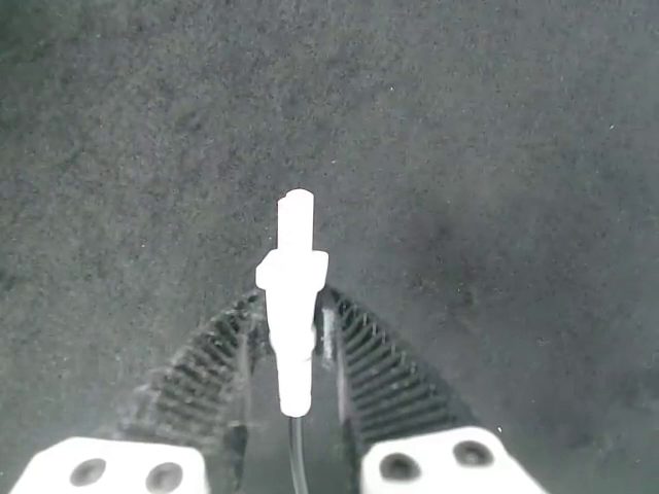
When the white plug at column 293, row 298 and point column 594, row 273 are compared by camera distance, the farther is point column 594, row 273.
